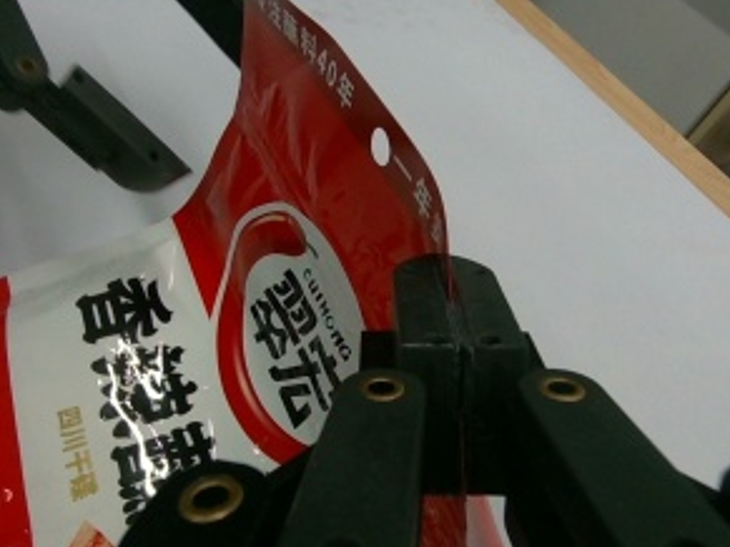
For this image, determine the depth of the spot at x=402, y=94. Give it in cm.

34.9 cm

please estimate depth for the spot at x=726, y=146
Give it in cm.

148.6 cm

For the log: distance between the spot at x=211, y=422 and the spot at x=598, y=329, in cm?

18.7 cm

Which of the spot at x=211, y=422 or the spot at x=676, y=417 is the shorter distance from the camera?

the spot at x=211, y=422

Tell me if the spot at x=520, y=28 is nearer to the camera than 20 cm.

nope

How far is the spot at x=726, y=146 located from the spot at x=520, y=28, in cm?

137.8 cm

